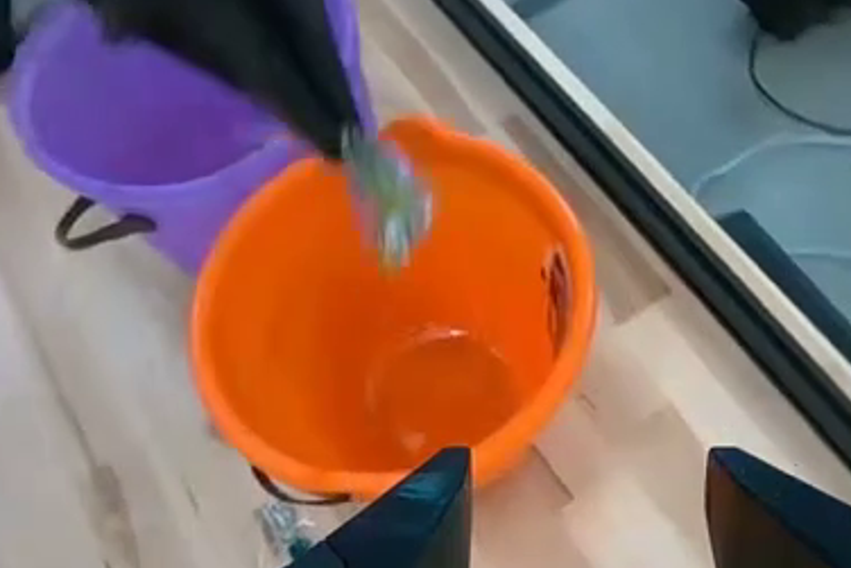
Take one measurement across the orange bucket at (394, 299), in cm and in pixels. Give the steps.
Real size ≈ 16.8 cm
Opposite edges: (270, 481), (515, 155)
Size in pixels = √((515 − 270)² + (481 − 155)²) = 408 px
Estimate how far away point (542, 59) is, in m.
0.503
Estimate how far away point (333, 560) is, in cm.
7.0
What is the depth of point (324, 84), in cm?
24.0
